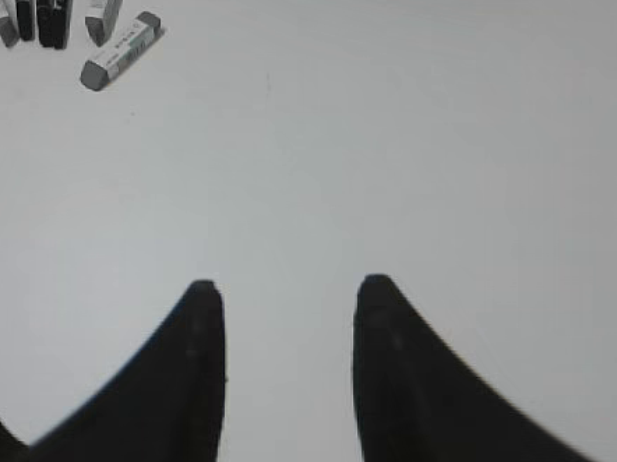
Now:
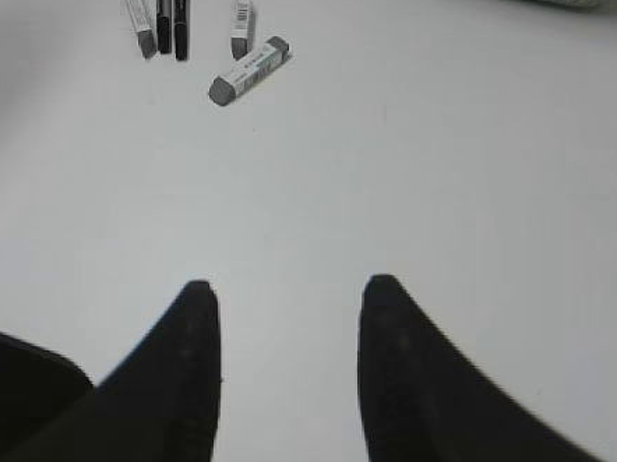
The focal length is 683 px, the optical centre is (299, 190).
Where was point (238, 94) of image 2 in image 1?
[111, 77]
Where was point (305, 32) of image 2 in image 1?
[175, 5]
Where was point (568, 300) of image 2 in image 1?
[460, 250]
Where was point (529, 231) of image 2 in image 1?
[418, 186]
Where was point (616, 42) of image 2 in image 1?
out of view
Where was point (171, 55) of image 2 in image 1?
[34, 41]
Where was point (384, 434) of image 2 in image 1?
on the gripper
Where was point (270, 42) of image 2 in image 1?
[140, 18]
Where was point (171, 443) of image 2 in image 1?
on the gripper
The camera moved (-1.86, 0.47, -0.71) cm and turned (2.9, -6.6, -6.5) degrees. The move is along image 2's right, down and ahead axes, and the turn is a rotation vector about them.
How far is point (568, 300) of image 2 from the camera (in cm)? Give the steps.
Same point in image 1: (460, 250)
Lens distortion: small
Corrected for the turn = (460, 250) rotated by (-2.9, 6.6, 6.5) degrees = (537, 311)
Parallax in x = 537 - 568 = -31 px
Pixels from centre = 537 - 299 = 238 px
Depth = (focal length * move right - pixels from centre * move ahead) / parallax = (683 * (-1.86) - 238 * (-0.71)) / (-31) = (-1270.38 - (-168.98)) / (-31) = -1101.4 / (-31) = 35.5 cm
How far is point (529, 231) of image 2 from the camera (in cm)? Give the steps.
Same point in image 1: (418, 186)
Lens distortion: small
Corrected for the turn = (418, 186) rotated by (-2.9, 6.6, 6.5) degrees = (499, 239)
Parallax in x = 499 - 529 = -30 px
Pixels from centre = 499 - 299 = 200 px
Depth = (focal length * move right - pixels from centre * move ahead) / parallax = (683 * (-1.86) - 200 * (-0.71)) / (-30) = (-1270.38 - (-142)) / (-30) = -1128.38 / (-30) = 37.6 cm
